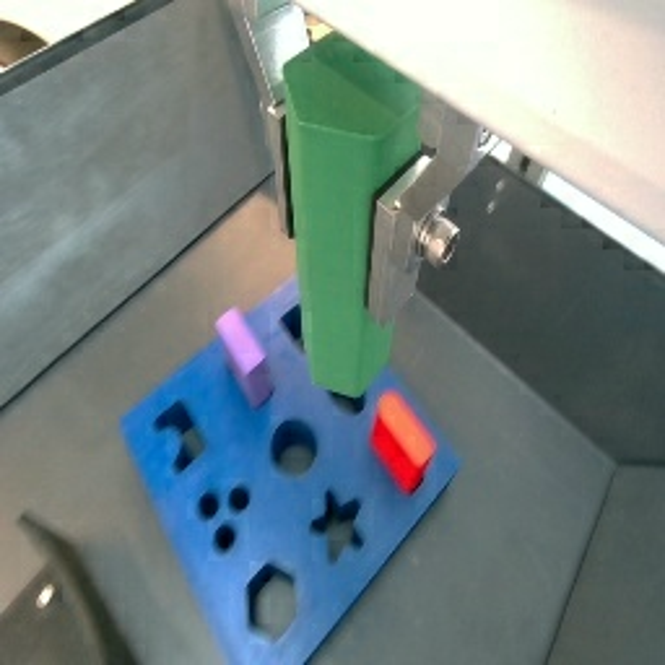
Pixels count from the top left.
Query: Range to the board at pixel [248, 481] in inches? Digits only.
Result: 14.1
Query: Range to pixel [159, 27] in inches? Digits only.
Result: 19.7
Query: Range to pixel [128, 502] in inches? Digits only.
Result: 15.7
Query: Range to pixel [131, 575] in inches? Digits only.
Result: 14.6
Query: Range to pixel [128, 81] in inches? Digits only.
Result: 19.2
